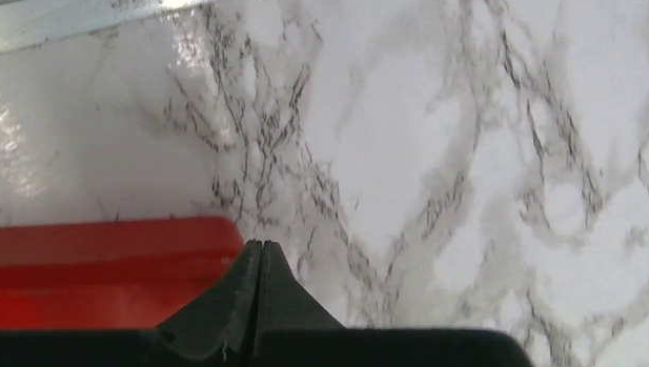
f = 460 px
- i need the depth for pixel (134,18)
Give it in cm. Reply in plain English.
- The camera is 19.1 centimetres from pixel (134,18).
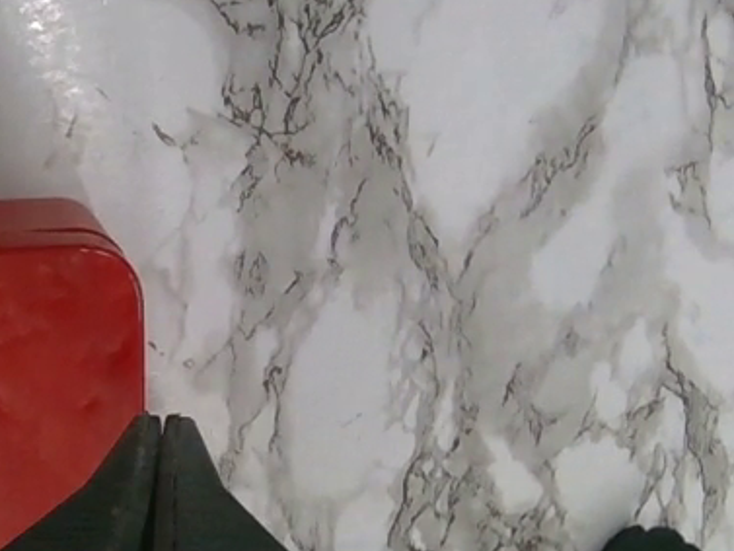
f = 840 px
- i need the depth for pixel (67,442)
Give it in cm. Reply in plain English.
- The camera is 19.2 centimetres from pixel (67,442).
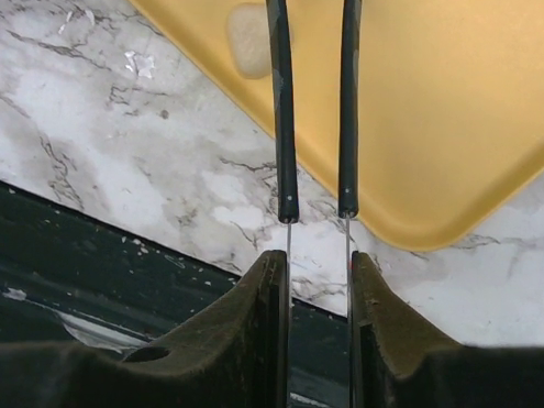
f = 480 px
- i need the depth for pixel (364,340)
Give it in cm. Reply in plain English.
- The camera is 8.1 centimetres from pixel (364,340).
